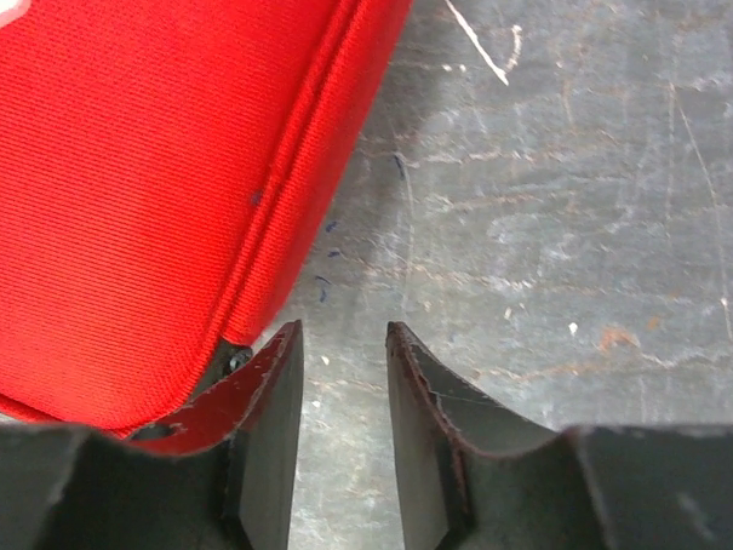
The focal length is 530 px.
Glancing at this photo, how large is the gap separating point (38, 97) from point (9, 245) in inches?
1.81

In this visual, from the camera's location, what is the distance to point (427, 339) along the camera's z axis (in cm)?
26.2

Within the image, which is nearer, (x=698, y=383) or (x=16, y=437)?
(x=16, y=437)

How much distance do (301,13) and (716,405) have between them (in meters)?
0.27

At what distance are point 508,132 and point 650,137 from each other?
6.5cm

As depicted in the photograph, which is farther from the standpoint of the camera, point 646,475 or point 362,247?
point 362,247

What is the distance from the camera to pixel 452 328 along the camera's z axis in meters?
0.26

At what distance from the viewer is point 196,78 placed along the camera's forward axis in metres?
0.15

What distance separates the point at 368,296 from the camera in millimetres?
259

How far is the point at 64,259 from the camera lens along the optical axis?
15.7 cm

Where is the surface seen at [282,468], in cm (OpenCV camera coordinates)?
(-1.6, 3.8, 10.2)

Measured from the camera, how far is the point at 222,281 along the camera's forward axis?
0.541 ft

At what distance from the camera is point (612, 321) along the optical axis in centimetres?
25.9

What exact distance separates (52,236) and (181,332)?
0.05 metres

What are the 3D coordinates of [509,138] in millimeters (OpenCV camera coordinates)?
(66, -63, 245)

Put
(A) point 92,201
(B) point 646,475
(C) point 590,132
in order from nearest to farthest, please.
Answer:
(B) point 646,475 → (A) point 92,201 → (C) point 590,132

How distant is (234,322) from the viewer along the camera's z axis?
0.17 metres

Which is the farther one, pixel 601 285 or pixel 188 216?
pixel 601 285

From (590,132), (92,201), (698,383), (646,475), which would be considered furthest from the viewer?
(698,383)

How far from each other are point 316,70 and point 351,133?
0.119ft

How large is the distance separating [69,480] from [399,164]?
0.746 ft

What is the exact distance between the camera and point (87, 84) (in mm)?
143

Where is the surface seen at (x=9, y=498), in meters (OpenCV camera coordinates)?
(-0.022, 0.014, 0.031)
